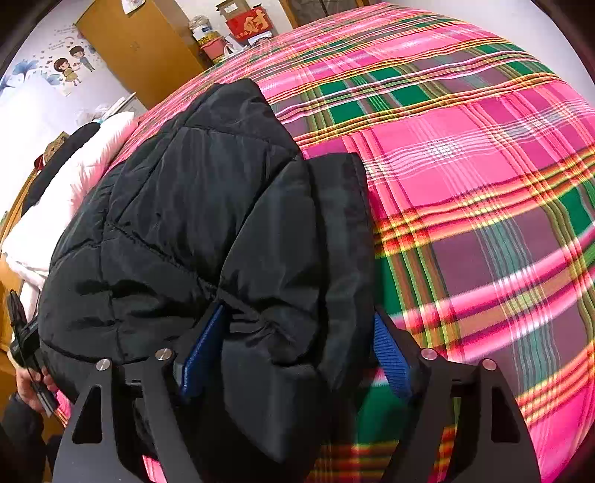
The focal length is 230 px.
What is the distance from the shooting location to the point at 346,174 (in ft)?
0.401

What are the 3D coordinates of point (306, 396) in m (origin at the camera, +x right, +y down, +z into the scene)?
(0.005, 0.065, 0.085)

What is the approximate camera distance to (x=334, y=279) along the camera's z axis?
10.8 centimetres

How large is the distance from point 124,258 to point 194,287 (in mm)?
62

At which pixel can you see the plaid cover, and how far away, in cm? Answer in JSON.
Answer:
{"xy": [464, 167], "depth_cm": 13.4}

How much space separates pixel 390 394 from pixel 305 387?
0.053 metres

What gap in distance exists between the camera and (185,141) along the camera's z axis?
0.126 m

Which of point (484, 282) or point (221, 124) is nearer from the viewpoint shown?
point (484, 282)

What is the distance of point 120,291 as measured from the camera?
0.130m

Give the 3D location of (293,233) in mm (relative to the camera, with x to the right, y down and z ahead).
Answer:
(-1, -7, 106)

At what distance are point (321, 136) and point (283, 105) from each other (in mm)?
112

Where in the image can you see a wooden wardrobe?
(141, 48)

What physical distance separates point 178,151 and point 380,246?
14.6 cm

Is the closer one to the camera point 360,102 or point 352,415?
point 352,415

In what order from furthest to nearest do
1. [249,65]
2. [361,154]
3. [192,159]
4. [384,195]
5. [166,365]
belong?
[249,65]
[361,154]
[384,195]
[192,159]
[166,365]

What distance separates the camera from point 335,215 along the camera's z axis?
0.383 ft

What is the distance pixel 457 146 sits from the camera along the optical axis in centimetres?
14.3

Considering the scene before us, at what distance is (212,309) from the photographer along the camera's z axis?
0.329 ft

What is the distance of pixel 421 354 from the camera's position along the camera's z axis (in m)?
0.068
